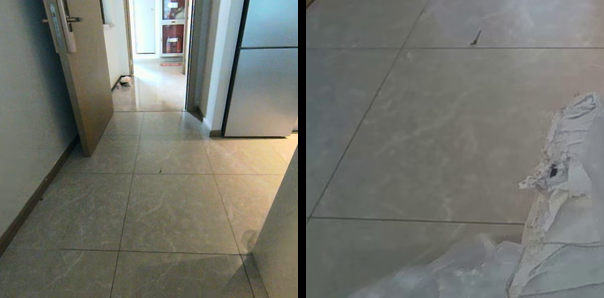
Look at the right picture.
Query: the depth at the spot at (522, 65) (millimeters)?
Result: 1319
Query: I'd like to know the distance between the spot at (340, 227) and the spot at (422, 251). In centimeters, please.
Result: 18.6
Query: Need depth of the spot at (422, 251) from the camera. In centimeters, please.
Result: 94.6
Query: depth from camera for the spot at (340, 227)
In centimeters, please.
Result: 103.0
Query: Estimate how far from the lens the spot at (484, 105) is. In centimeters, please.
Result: 122.3
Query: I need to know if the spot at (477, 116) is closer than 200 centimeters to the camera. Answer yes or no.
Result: Yes.
